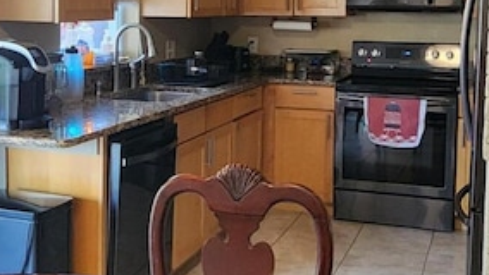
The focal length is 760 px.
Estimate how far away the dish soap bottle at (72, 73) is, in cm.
374.0
